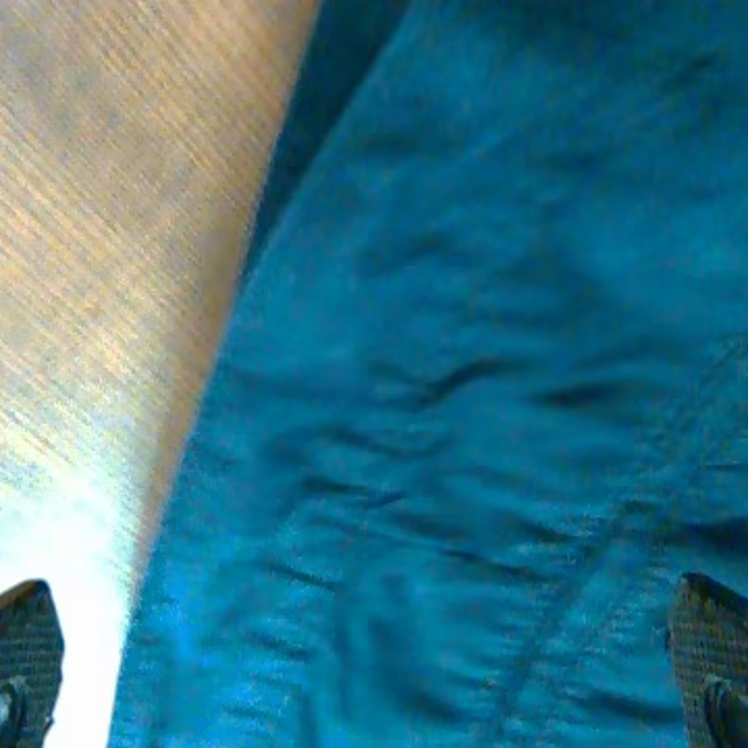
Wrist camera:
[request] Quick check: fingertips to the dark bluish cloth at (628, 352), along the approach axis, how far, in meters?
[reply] About 0.080 meters, forward only.
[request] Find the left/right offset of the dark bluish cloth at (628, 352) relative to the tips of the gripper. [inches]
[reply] Estimate: 2.5 inches right.
